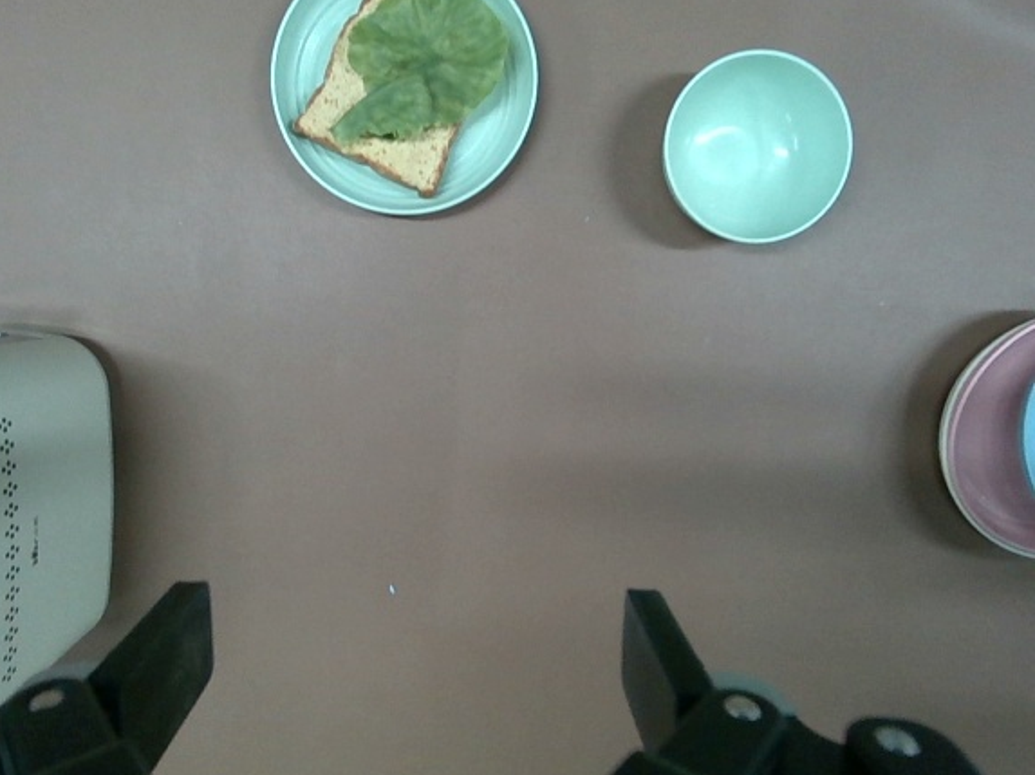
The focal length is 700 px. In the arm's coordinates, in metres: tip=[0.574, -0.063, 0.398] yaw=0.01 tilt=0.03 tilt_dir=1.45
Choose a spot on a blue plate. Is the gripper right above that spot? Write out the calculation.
Blue plate: at (490, 138)
Where the gripper would land: (448, 412)
Offset right in the image ~ 0.037 m
Offset up in the image ~ 0.214 m
Image right, in the arm's axes = (cos(yaw), sin(yaw)) = (cos(0.01), sin(0.01)) = (1.000, 0.010)
Image up, in the arm's axes = (-sin(yaw), cos(yaw)) = (-0.010, 1.000)
Move = offset right * image right + offset up * image up = 0.037 * (1.000, 0.010) + 0.214 * (-0.010, 1.000) = (0.035, 0.214) m
Goal = tip + move = (0.574, -0.063) + (0.035, 0.214) = (0.609, 0.151) m
Distance to move = sqrt(0.035**2 + 0.214**2) = 0.217 m
Lined up (within 0.02 m)? 0.217 >= 0.02, so no
